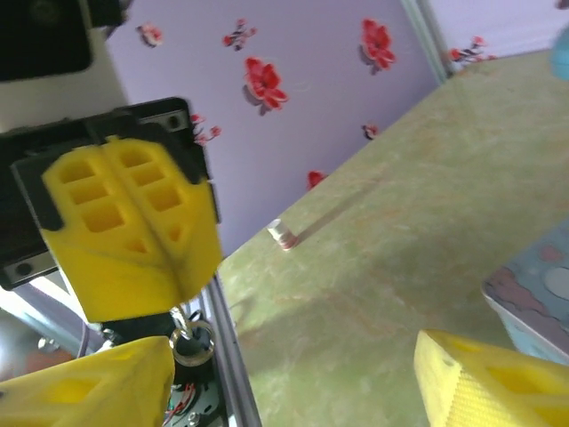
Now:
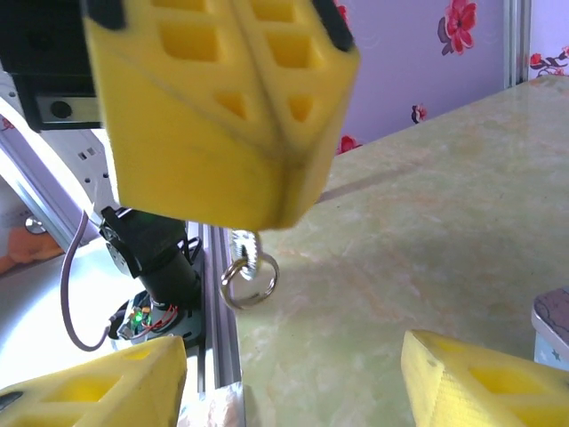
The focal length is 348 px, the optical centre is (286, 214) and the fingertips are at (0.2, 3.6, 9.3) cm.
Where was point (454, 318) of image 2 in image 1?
[438, 318]
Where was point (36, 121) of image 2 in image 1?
[7, 284]
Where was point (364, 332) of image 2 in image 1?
[365, 355]
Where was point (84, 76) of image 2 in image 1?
[37, 242]
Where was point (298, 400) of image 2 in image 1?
out of view
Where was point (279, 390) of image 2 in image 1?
out of view
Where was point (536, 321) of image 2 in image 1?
[489, 302]
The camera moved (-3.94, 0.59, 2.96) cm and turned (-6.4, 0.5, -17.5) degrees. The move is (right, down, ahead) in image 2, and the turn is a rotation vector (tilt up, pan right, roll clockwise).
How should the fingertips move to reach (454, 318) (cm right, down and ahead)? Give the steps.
In image 1: (438, 318)
Lens distortion: small
Without the rotation = (438, 318) rotated by (6.4, -0.5, 17.5) degrees = (398, 316)
Parallax in x = 398 - 454 = -56 px
Pixels from centre = 398 - 286 = 112 px
Depth = (focal length * move right - pixels from centre * move ahead) / parallax = (348 * (-3.94) - 112 * 2.96) / (-56) = (-1371.12 - 331.52) / (-56) = -1702.64 / (-56) = 30.4 cm
Right of the camera ≈ 14.8 cm
Down from the camera ≈ 9.3 cm
Offset = (right, down, depth) - fingertips = (14.8, 9.3, 30.4) - (0.2, 3.6, 9.3) = (14.6, 5.7, 21.1) cm
If I closed now, would that point be between the fingertips? no
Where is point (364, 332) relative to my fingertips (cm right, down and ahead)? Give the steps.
In image 1: (365, 355)
Lens distortion: small
Without the rotation = (365, 355) rotated by (6.4, -0.5, 17.5) degrees = (320, 328)
Parallax in x = 320 - 364 = -44 px
Pixels from centre = 320 - 286 = 34 px
Depth = (focal length * move right - pixels from centre * move ahead) / parallax = (348 * (-3.94) - 34 * 2.96) / (-44) = (-1371.12 - 100.64) / (-44) = -1471.76 / (-44) = 33.4 cm
Right of the camera = (x - centre x) * depth / focal length = (364 - 286) * 33.4 / 348 = 7.5 cm
Down from the camera = (y - centre y) * depth / focal length = (332 - 214) * 33.4 / 348 = 11.3 cm
Offset = (right, down, depth) - fingertips = (7.5, 11.3, 33.4) - (0.2, 3.6, 9.3) = (7.3, 7.7, 24.1) cm
If I closed now, would that point be between the fingertips? no
